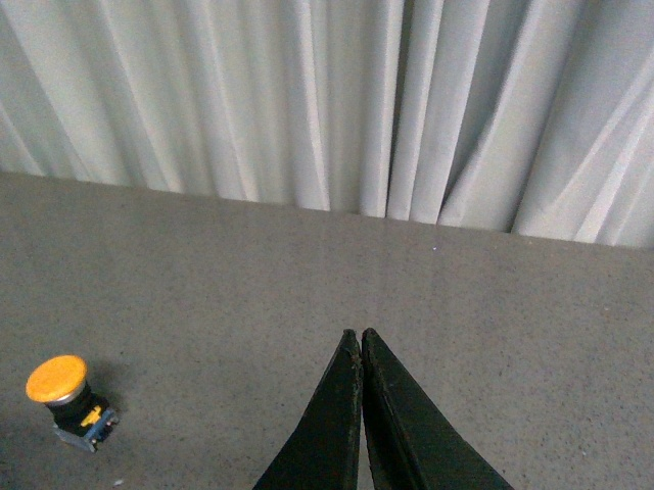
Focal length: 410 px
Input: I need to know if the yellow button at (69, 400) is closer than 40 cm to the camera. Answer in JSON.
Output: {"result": true}
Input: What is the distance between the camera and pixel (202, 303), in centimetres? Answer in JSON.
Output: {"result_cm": 46}
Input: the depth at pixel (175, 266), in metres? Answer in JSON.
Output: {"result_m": 0.52}
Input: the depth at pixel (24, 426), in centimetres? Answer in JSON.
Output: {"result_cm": 33}
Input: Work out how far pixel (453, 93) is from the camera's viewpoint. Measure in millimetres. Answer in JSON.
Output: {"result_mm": 469}
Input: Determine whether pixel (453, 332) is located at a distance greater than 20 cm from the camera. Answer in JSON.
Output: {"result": true}
